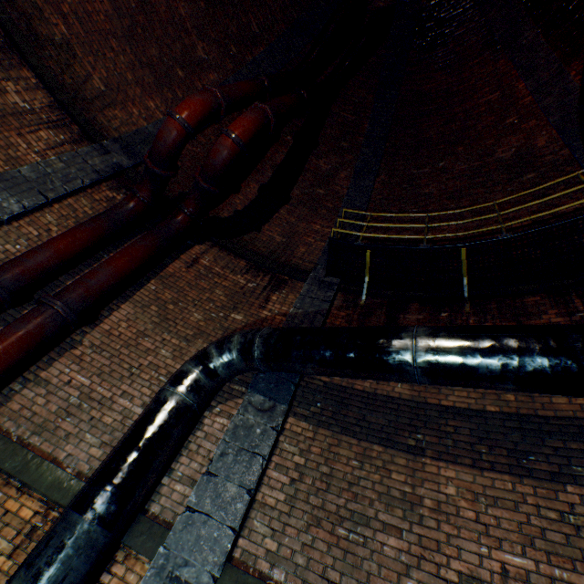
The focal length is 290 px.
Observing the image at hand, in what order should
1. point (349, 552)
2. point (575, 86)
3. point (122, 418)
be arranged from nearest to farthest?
1. point (349, 552)
2. point (122, 418)
3. point (575, 86)

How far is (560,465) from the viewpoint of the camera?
3076mm

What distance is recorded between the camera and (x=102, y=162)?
6113 millimetres

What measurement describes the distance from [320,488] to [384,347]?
196 cm

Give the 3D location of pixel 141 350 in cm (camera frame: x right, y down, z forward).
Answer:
(-245, 96, 476)

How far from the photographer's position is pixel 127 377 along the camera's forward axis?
14.6 ft

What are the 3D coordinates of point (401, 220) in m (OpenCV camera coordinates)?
(2.89, -1.90, 7.73)

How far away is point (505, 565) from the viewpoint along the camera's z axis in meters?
2.68

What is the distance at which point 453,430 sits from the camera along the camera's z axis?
12.3ft

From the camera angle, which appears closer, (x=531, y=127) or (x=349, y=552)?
(x=349, y=552)

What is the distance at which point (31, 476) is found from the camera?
11.0 feet

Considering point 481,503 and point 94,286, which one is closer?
point 481,503

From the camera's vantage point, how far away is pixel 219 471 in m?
3.59

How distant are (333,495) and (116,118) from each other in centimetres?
866

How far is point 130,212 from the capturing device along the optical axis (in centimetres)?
554

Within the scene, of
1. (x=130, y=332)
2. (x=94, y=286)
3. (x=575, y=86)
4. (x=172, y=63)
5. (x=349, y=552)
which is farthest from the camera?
(x=172, y=63)

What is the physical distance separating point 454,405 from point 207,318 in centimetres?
423

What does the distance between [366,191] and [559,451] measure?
22.7ft

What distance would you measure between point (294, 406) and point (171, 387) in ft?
5.86

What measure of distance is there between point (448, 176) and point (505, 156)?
125 cm

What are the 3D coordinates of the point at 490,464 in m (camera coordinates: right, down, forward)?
(2.26, 1.97, 3.32)

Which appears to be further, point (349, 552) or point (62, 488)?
point (62, 488)

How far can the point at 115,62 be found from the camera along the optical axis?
275 inches
